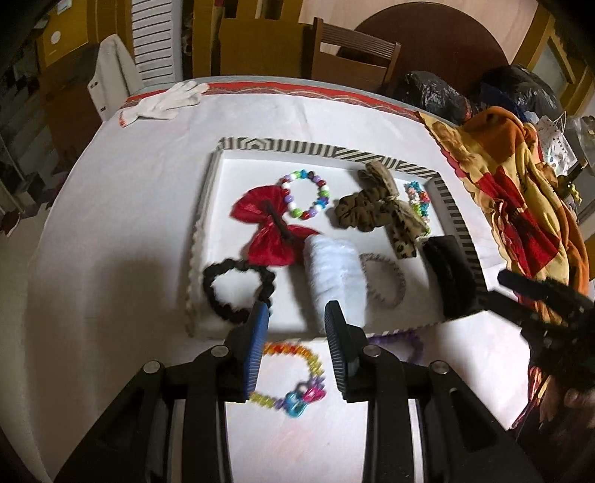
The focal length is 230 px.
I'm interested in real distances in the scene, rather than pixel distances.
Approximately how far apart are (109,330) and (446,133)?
76.7cm

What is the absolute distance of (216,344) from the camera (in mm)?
172

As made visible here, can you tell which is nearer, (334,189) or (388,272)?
(388,272)

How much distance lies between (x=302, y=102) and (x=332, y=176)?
223mm

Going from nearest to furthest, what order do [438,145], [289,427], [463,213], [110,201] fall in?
[289,427]
[110,201]
[463,213]
[438,145]

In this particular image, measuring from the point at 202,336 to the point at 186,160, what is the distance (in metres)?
0.224

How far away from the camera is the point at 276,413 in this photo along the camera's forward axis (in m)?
0.151

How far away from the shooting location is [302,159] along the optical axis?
0.290 meters

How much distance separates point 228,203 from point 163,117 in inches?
9.87

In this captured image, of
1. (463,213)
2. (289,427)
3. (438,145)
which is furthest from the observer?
(438,145)

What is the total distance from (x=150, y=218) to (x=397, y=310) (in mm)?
288

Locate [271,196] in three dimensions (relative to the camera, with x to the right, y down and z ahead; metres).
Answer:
(-0.028, -0.048, 0.242)

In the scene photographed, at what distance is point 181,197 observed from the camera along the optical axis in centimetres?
24.0

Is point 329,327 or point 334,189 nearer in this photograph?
point 329,327

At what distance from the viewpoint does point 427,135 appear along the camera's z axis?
18.21 inches

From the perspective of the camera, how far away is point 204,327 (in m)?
0.174

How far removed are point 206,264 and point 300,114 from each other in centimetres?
32.1

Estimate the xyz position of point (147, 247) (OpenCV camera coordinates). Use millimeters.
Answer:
(-156, 5, 202)

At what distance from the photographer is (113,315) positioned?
16.0 cm

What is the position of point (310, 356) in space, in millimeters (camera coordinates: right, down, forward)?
(11, 98, 180)

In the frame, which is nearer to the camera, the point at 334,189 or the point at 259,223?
the point at 259,223

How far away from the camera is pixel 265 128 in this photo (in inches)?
13.07

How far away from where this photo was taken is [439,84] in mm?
618
